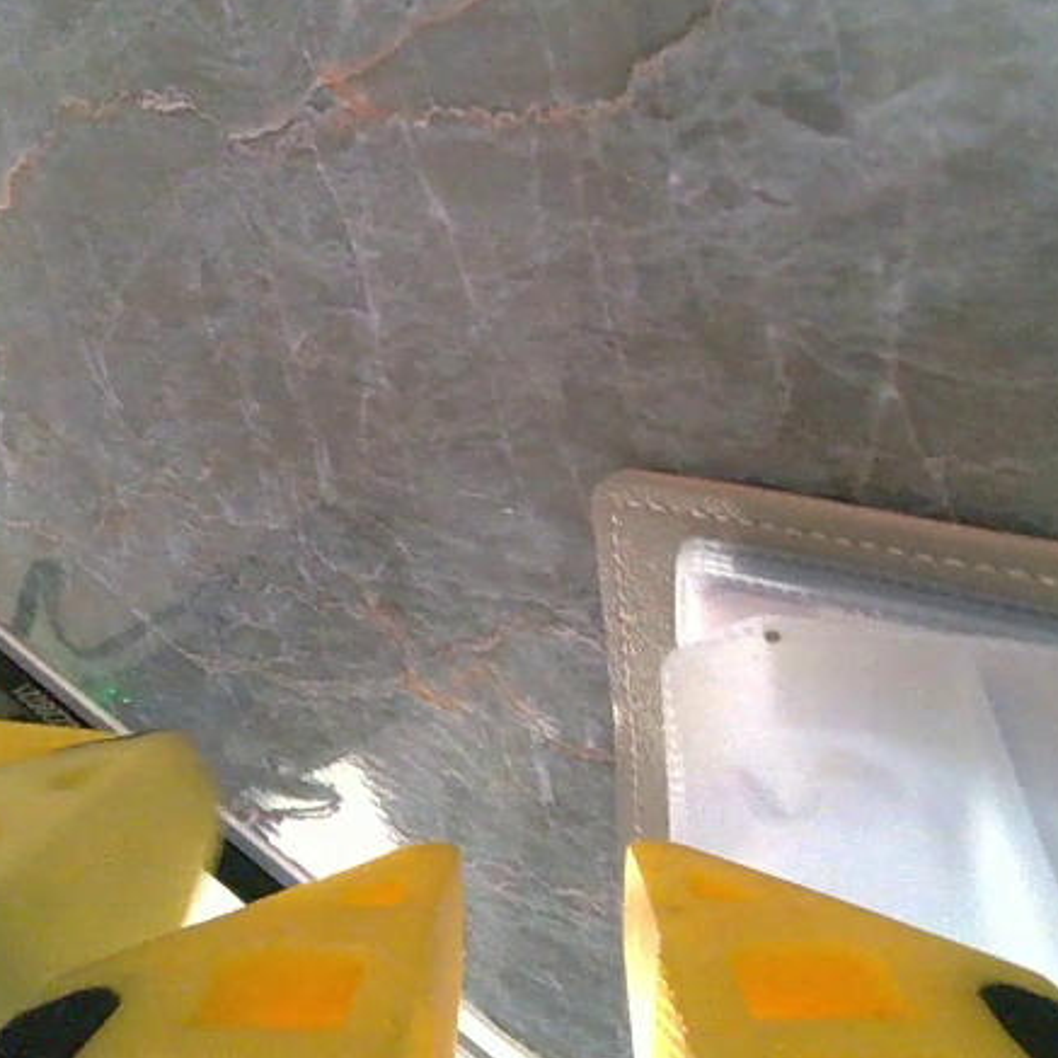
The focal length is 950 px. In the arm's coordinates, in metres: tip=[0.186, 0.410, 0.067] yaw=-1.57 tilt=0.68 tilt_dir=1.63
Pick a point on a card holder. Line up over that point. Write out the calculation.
Card holder: at (640, 657)
Going straight down, the gripper lands at: (749, 675)
Error right in the picture ≈ -0.019 m
Error up in the picture ≈ -0.008 m
Picture right, in the arm's axes = (cos(yaw), sin(yaw)) = (cos(-1.57), sin(-1.57)) = (0.001, -1.000)
Picture up, in the arm's axes = (-sin(yaw), cos(yaw)) = (1.000, 0.001)
Move = error right × picture right + error up × picture up = -0.019 × (0.001, -1.000) + (-0.008) × (1.000, 0.001) = (-0.008, 0.019) m
New position = tip + move = (0.186, 0.410) + (-0.008, 0.019) = (0.178, 0.429) m
Distance to move = √((-0.008)² + 0.019²) = 0.021 m
Lined up already (within 0.02 m)? 0.021 ≥ 0.02, so no
